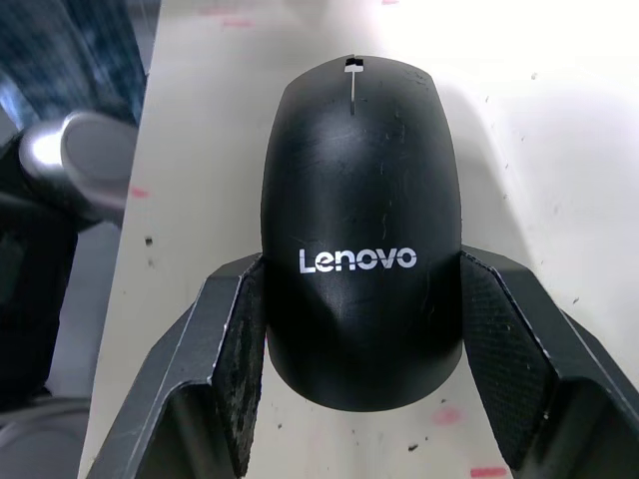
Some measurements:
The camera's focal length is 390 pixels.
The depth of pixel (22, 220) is 299 mm.
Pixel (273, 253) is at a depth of 95 mm.
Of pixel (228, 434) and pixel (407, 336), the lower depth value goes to pixel (228, 434).
